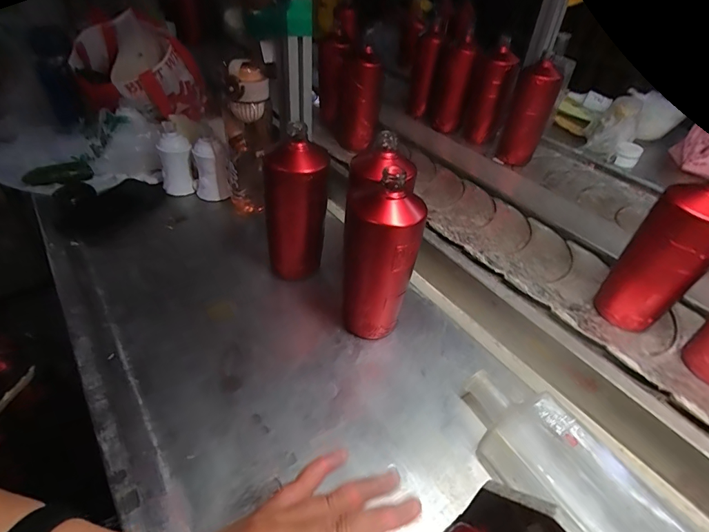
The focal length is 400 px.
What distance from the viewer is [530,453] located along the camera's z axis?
36.9 centimetres

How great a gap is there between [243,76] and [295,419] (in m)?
0.487

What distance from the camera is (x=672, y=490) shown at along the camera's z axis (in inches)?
16.96

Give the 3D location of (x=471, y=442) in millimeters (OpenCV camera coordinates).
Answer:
(124, 187, 425)

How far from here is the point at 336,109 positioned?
3.205 feet

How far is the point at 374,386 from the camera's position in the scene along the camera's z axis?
461mm

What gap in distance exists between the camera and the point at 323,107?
40.26 inches

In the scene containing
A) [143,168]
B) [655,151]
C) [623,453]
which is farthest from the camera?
[655,151]

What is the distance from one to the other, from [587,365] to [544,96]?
0.584 m

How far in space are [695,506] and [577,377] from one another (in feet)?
0.517

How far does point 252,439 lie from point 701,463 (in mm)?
446

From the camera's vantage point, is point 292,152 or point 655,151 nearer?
point 292,152

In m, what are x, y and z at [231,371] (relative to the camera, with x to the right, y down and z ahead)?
(-0.137, 0.117, 0.445)

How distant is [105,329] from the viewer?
47.2 centimetres

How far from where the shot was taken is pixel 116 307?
0.508m

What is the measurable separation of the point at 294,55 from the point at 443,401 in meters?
0.553

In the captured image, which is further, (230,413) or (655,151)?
(655,151)

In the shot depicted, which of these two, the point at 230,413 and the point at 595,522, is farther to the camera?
the point at 230,413

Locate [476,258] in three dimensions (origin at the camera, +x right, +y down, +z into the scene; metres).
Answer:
(0.189, -0.011, 0.617)

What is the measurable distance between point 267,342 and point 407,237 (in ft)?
0.700

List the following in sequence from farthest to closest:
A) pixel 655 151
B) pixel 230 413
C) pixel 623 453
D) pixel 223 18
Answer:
pixel 223 18, pixel 655 151, pixel 623 453, pixel 230 413

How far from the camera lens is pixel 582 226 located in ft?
2.170

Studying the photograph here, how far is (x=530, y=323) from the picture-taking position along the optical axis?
1.716 feet
